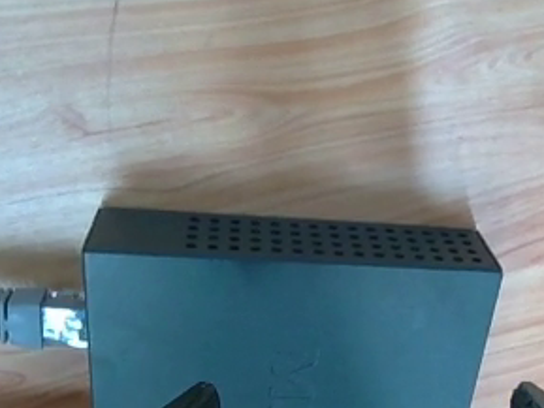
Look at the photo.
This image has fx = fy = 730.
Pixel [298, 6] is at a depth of 17 cm.
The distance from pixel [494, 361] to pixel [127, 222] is 12 cm.
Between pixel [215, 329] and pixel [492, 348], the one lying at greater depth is pixel [492, 348].
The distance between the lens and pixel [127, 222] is 18 cm.
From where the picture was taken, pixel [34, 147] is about 19 cm away.
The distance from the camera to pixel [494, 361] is 21 cm.
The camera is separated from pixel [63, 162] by 19 cm.
